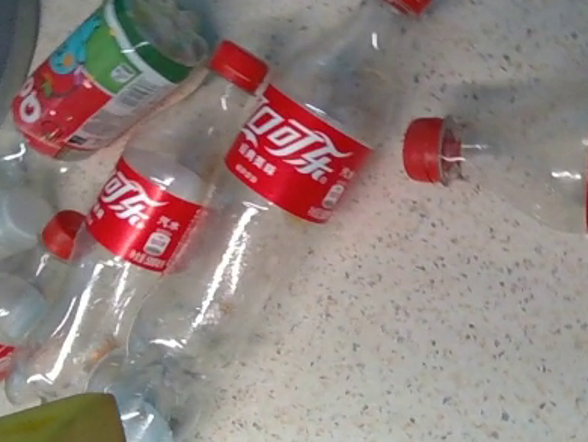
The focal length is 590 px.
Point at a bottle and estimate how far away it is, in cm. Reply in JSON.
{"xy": [156, 190], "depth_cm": 30.9}
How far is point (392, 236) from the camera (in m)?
0.310
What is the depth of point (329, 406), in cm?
31.5
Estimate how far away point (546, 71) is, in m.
0.286
